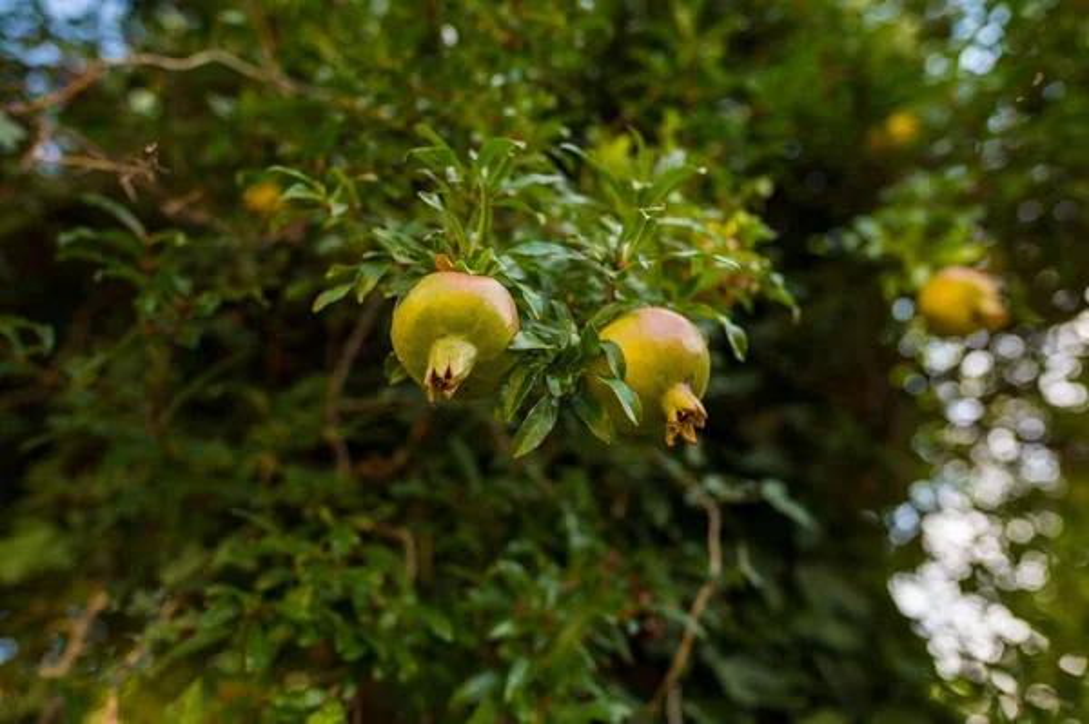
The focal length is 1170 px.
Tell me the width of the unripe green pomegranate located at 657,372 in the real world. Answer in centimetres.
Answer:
6.7 cm wide.
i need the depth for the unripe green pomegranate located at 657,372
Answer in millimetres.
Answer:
Roughly 637 mm from the viewpoint.
